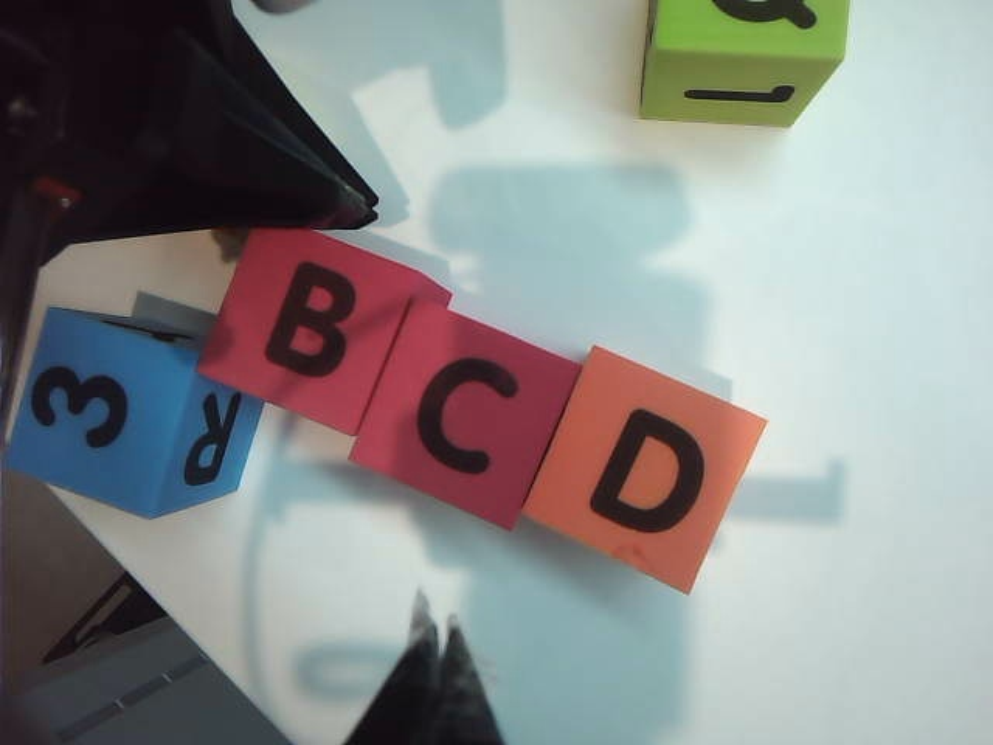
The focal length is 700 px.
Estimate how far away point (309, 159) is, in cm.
17.9
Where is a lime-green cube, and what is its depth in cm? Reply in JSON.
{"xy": [725, 61], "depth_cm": 19.3}
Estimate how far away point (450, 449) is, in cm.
19.5
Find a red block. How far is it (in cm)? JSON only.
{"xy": [315, 306], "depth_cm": 20.0}
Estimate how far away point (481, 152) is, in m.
0.25
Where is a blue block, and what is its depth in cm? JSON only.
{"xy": [121, 426], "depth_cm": 20.4}
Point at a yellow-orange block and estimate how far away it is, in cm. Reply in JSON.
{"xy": [649, 453], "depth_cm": 18.9}
